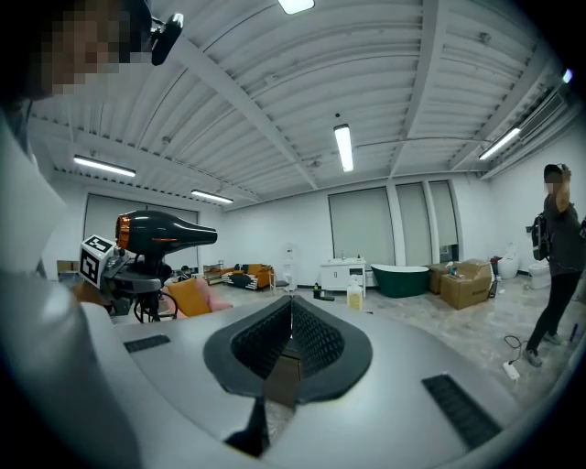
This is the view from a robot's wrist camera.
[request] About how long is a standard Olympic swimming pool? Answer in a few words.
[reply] About 50 metres
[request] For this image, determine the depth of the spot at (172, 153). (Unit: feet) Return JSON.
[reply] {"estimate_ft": 5.7}
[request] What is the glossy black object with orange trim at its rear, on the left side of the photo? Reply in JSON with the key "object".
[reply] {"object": "hair dryer"}
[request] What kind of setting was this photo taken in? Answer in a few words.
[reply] A large indoor room with white walls
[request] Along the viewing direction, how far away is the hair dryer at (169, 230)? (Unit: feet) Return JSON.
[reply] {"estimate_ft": 0.7}
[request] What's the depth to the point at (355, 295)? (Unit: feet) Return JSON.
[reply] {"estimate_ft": 2.5}
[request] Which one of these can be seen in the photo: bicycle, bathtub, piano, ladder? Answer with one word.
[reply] Bathtub
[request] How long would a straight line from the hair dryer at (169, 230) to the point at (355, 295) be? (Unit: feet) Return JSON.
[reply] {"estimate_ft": 3.0}
